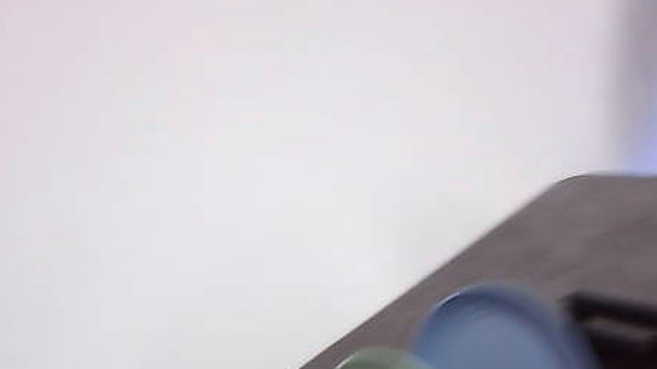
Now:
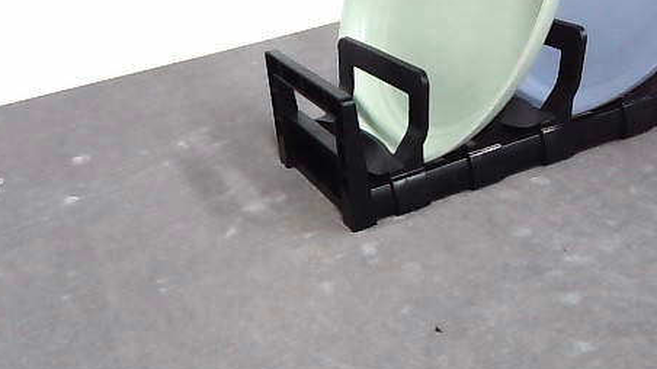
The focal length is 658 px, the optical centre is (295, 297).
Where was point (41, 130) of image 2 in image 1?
out of view
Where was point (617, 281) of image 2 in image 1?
out of view
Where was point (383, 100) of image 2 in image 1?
out of view
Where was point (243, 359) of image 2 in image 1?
out of view
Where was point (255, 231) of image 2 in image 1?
out of view
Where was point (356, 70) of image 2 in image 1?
out of view
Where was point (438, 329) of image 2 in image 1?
out of view
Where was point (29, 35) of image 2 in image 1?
out of view
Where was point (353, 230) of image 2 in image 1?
out of view
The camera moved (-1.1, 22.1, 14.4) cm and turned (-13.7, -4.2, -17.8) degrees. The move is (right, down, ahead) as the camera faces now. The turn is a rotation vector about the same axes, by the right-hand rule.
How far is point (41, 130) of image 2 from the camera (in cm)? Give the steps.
Same point in image 1: out of view, so can't triangulate
Depth ~ 58.3 cm
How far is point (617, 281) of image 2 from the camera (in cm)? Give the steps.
Same point in image 1: out of view, so can't triangulate
Depth ~ 31.6 cm
